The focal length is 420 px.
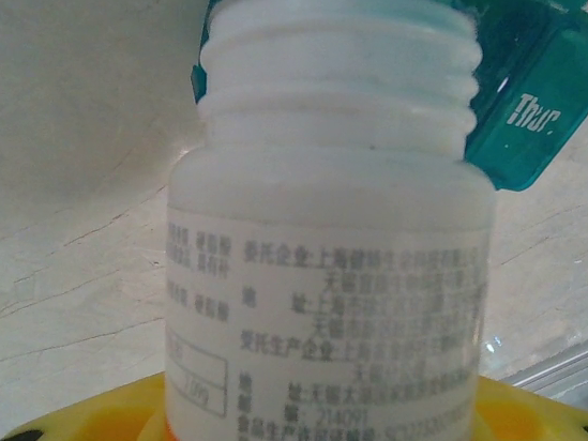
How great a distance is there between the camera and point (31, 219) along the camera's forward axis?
10.0 cm

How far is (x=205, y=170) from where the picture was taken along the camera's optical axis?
55 millimetres

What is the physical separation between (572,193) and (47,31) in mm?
175

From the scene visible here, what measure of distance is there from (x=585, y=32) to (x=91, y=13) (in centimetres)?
9.3

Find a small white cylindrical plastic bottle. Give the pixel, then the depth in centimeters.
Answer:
(329, 287), 4.8 centimeters

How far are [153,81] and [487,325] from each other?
8.14 inches

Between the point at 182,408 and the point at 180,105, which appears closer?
the point at 182,408

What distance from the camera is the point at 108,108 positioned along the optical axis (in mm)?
88

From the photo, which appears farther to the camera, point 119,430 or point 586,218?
point 586,218

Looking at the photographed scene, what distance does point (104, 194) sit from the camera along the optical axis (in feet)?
0.33

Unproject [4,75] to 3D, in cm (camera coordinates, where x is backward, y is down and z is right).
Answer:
(-7.8, -2.7, -5.3)

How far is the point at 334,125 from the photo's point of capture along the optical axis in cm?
5.0

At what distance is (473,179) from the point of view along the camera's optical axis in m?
0.06

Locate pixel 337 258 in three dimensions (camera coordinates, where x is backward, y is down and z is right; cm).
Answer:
(-4.8, 0.4, 0.5)

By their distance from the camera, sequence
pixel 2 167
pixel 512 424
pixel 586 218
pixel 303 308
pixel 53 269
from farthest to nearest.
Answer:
pixel 586 218 → pixel 53 269 → pixel 2 167 → pixel 512 424 → pixel 303 308

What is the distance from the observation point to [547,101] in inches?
3.48

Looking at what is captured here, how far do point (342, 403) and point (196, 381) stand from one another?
0.02 meters

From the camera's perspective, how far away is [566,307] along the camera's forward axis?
0.24 metres
